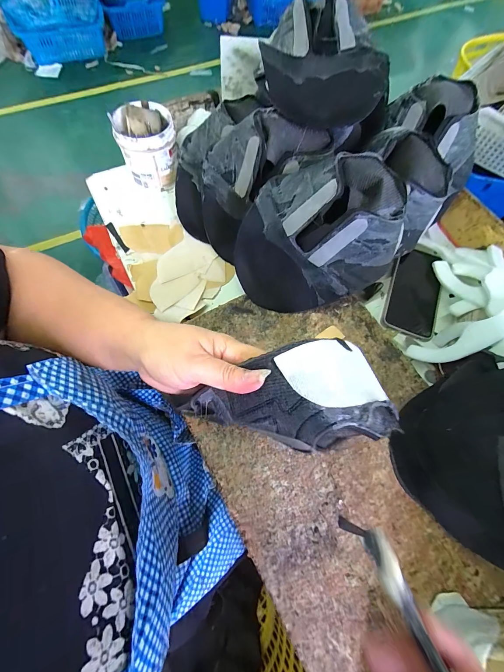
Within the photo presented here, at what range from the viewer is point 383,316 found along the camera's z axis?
1.502 feet

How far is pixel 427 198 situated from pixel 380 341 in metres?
0.197

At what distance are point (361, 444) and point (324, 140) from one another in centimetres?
39.5

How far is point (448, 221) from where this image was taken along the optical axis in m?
0.527

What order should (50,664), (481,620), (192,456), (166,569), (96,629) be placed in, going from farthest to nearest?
(192,456) > (481,620) > (166,569) > (96,629) > (50,664)

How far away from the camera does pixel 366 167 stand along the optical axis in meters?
0.354

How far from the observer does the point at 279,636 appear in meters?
0.835

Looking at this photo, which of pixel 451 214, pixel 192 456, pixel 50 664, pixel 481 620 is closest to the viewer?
pixel 50 664

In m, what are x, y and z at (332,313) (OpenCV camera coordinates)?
(0.116, -0.032, 0.425)

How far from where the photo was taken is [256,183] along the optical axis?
1.367 ft

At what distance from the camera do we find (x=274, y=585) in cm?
29.8

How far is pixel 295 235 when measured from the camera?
37.0 cm

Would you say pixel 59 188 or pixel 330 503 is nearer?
pixel 330 503

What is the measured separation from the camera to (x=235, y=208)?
444 mm

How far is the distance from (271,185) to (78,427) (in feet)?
1.129

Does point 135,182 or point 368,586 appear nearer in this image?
point 368,586

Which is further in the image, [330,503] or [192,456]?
[192,456]

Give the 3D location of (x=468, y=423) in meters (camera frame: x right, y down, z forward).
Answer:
(0.232, 0.094, 0.316)

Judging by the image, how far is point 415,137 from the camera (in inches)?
15.76

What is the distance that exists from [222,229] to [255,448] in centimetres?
32.4

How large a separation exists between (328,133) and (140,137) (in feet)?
0.921

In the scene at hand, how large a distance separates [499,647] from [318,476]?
19.3 centimetres

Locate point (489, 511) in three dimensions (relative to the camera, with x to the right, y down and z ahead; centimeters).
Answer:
(22.0, 16.2, 27.4)
